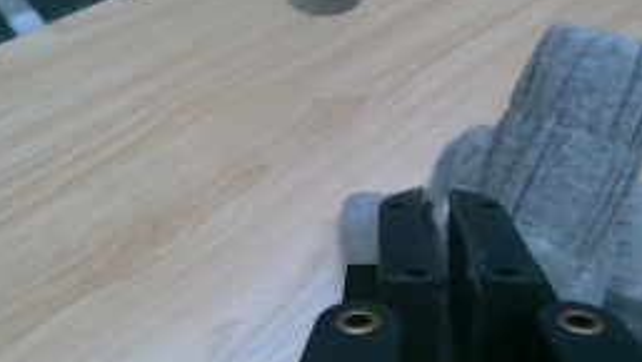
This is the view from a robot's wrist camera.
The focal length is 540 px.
- Estimate the camera's range to point (x=281, y=223). Use meters.
- 0.254 m.
- What distance separates point (x=405, y=243) from the camera? Use meters.
- 0.091 m.
- Along the viewing direction, how far away is point (x=593, y=358)? Use meters.
- 0.060 m.
- Compared with point (x=455, y=96), is point (x=301, y=240) farther from the camera? Return a boolean.
- False
- So is point (x=196, y=71) further from the camera than 0.67 m, would you say? Return a boolean.
- False
- Please report the distance between the lens and point (x=313, y=26). Use meters.
- 0.340 m.
